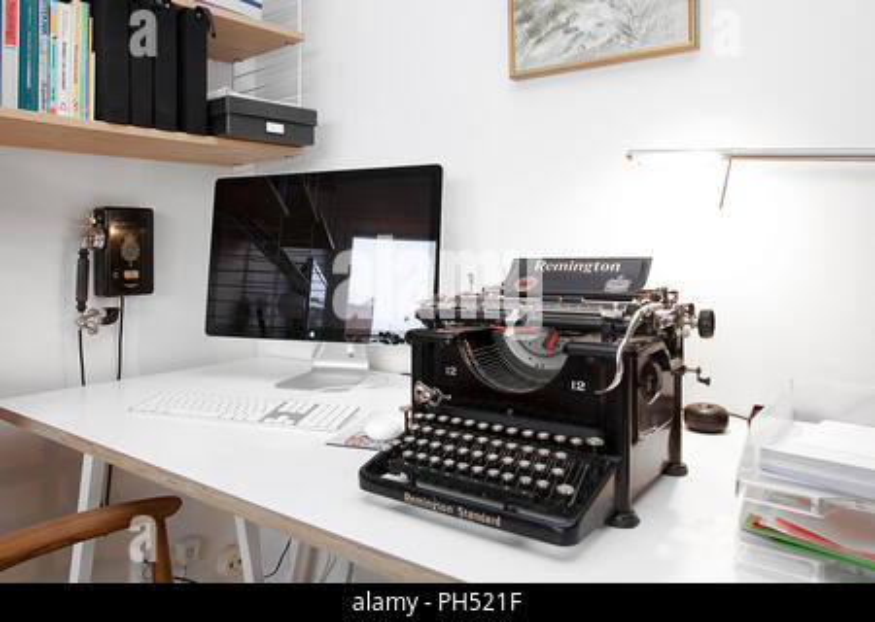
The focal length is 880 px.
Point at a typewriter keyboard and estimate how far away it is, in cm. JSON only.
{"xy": [498, 463], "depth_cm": 127.8}
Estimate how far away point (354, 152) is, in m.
2.192
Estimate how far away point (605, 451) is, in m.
1.277
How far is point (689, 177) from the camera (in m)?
1.699
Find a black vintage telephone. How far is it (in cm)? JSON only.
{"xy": [113, 261], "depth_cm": 207.8}
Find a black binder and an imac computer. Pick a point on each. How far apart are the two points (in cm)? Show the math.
Black binder: pixel (193, 69), depth ~ 192.6 cm
Imac computer: pixel (325, 263), depth ~ 198.2 cm
Gap across the image ~ 50.8 cm
Depth gap = 198.2 - 192.6 = 5.6 cm
Straight-line distance = sqrt(gap across the image**2 + depth gap**2) = sqrt(50.8**2 + 5.6**2) = 51.1 cm
